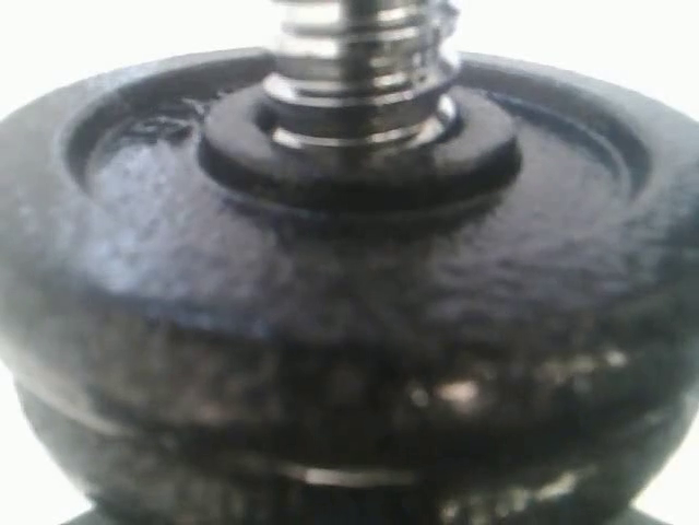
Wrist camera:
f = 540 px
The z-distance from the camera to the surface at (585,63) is 256 mm.
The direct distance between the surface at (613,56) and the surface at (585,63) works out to 13 mm.
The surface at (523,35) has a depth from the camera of 255 mm.
